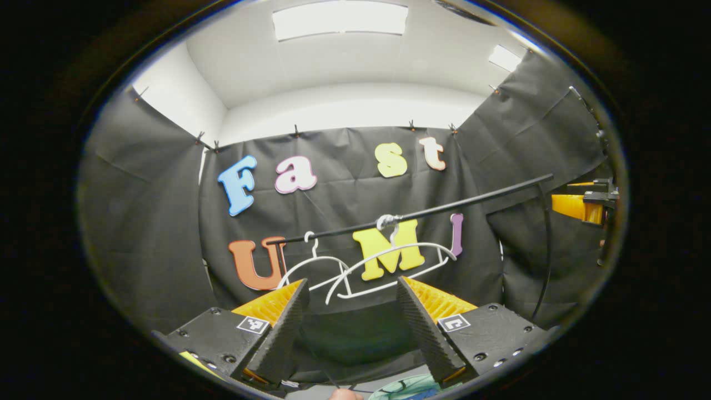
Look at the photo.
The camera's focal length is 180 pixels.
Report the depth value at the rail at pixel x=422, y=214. 13.5in
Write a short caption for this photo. A two-jawed gripper faces white hangers on a dark rail, with colourful letters on a black curtain behind.
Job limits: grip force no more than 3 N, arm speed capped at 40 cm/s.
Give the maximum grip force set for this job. 3 N
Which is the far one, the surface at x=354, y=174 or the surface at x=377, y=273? the surface at x=354, y=174
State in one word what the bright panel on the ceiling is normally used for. Lighting
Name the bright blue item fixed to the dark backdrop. A letter F
